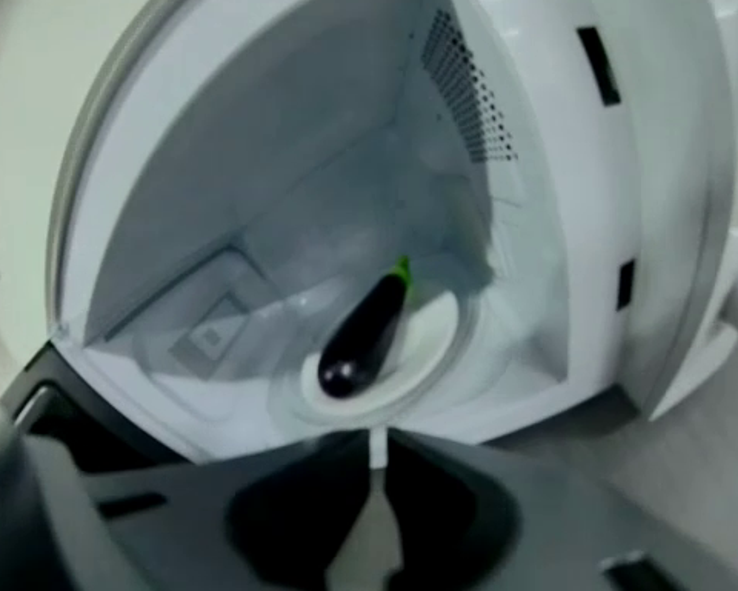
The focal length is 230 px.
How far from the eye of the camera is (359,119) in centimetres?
21.0

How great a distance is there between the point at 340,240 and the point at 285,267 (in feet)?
0.319

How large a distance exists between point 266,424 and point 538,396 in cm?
22.5

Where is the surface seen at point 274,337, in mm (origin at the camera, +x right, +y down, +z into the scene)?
(-139, 60, 321)

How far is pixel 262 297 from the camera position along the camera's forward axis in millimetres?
343

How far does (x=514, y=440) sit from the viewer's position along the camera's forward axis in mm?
116

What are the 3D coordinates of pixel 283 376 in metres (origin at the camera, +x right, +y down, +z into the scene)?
(-0.100, 0.093, 0.250)

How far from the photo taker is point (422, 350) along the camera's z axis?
0.528 feet

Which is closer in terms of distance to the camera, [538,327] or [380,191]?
[538,327]

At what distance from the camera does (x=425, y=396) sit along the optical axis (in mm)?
130

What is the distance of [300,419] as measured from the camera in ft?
0.580

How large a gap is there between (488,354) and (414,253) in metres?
0.195

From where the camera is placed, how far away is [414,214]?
278 mm

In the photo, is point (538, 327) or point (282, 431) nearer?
point (538, 327)

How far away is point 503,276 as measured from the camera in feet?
0.437

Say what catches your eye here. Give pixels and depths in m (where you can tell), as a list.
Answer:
- open white microwave (601, 193)
- dark glossy eggplant (363, 333)
- round turntable plate (438, 345): 0.155 m

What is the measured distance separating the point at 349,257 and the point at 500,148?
271mm

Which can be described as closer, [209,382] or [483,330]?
[483,330]
